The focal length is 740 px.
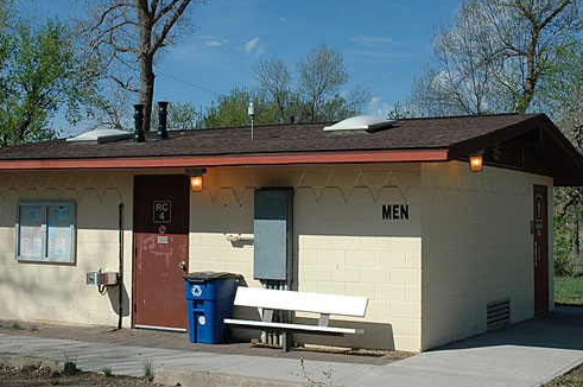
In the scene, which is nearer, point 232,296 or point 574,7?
point 232,296

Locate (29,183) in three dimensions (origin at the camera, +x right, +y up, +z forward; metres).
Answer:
(-4.56, 0.17, 12.62)

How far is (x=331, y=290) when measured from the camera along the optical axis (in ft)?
33.5

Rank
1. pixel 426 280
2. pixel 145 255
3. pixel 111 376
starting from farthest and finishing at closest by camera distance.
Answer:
pixel 145 255 > pixel 426 280 > pixel 111 376

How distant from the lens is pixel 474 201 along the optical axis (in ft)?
37.7

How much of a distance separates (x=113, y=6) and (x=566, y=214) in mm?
18490

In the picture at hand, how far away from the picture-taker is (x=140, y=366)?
340 inches

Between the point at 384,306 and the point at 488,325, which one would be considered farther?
the point at 488,325

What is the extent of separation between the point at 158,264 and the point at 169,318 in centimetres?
86

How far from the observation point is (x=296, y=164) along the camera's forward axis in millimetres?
9831

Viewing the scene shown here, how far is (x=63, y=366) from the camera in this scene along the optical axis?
8.30 m

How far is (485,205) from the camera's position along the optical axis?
39.2 ft

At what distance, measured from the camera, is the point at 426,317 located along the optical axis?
981 centimetres

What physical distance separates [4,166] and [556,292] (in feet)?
48.5

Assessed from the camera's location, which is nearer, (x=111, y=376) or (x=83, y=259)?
(x=111, y=376)

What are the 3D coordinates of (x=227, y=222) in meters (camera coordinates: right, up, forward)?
(-0.96, -0.43, 11.00)

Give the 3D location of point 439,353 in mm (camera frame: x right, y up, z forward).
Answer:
(1895, -2043, 9668)

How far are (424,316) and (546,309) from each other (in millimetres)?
6232

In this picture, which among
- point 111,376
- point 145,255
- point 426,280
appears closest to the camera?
point 111,376

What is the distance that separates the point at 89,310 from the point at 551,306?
9.15 metres

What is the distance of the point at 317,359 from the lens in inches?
368

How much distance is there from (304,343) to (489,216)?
154 inches

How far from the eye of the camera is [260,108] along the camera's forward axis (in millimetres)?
45525
